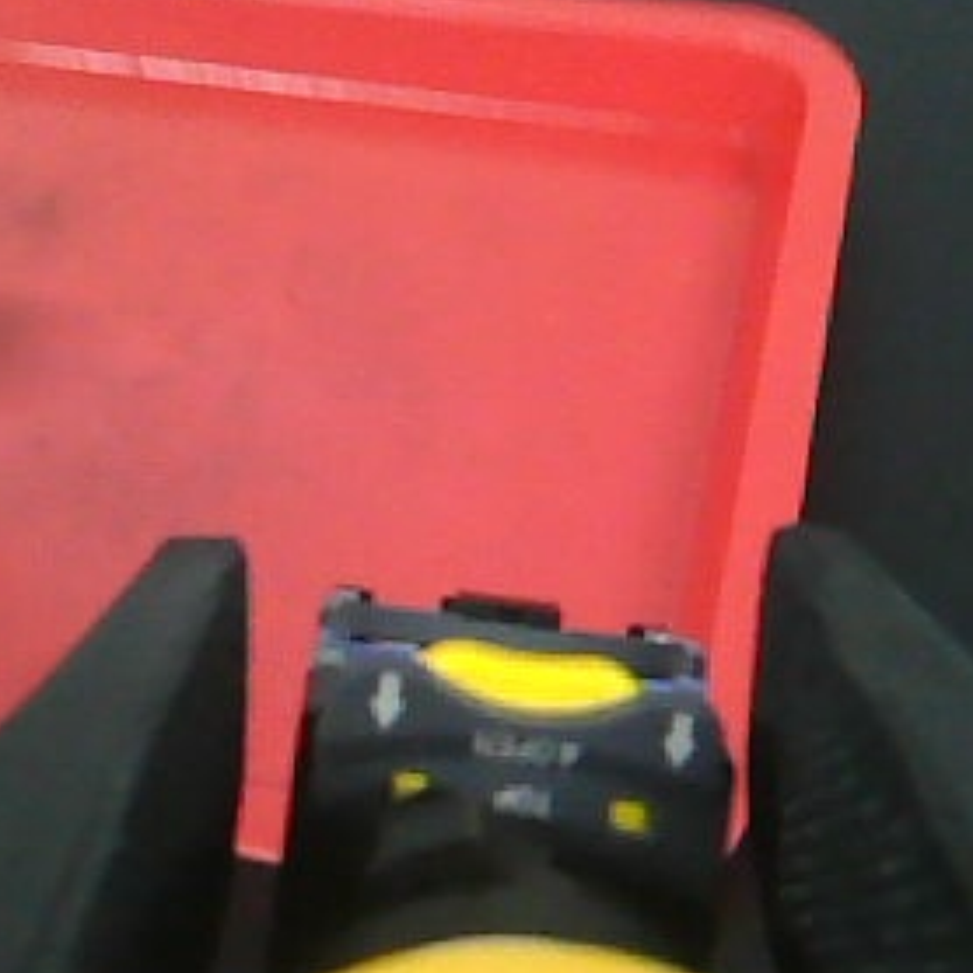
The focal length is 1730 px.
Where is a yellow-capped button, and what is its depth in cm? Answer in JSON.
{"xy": [523, 680], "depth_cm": 11.4}
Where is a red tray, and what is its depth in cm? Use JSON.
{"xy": [414, 285], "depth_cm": 46.6}
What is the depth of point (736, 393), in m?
0.41
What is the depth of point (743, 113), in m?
0.49
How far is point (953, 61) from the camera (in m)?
0.52
